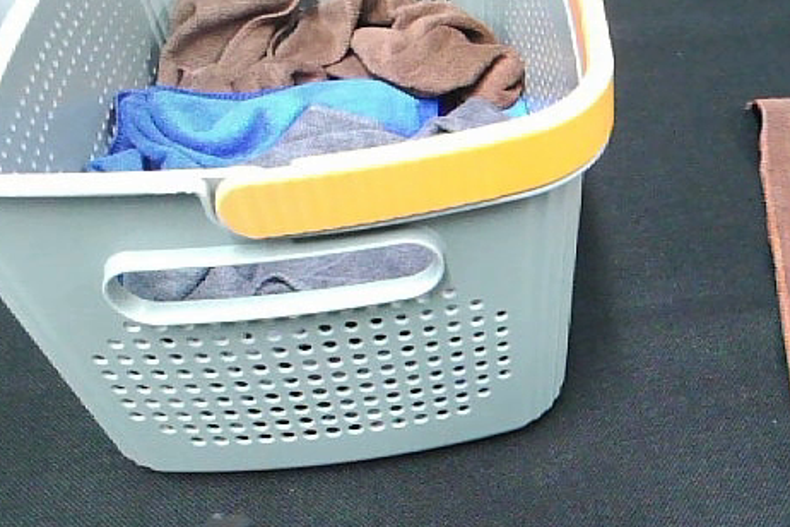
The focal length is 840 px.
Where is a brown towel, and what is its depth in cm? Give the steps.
Pixel: (241, 38)
Opposite edges: (172, 28), (507, 46)
Span in pixels = sqrt((507 - 172)^2 + (46 - 28)^2) = 335 px
Real span ≈ 21.5 cm
Distance = focal length * real span / span in pixels = 840 * 21.5 / 335 = 53.9 cm
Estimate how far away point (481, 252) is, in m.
0.325
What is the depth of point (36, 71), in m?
0.412
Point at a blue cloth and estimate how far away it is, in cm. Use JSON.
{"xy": [166, 125], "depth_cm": 47.4}
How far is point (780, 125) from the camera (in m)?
0.587
